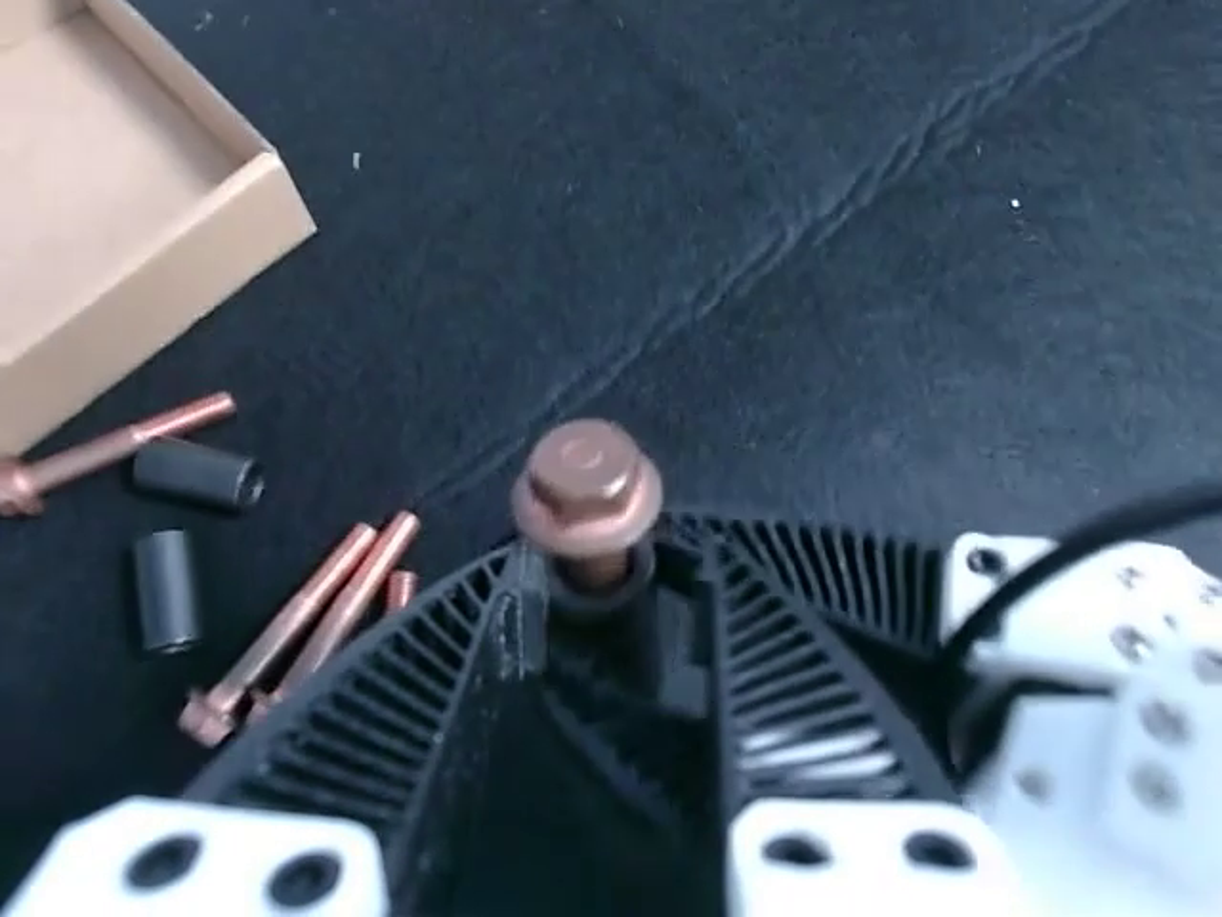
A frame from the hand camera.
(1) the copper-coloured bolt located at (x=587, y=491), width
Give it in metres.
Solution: 0.018
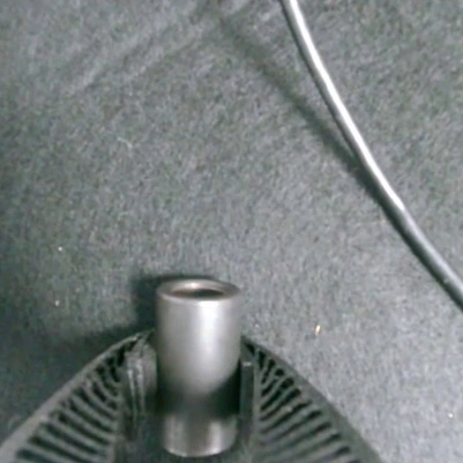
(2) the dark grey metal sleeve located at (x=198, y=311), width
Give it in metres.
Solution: 0.017
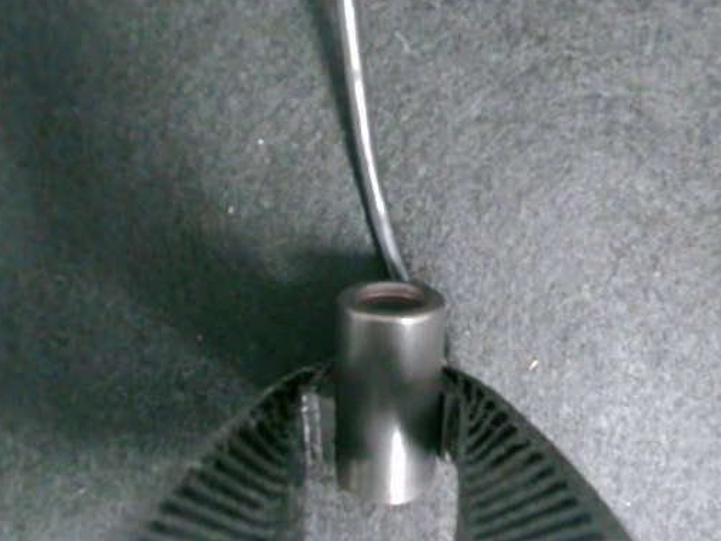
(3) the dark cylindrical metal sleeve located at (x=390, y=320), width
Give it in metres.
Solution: 0.017
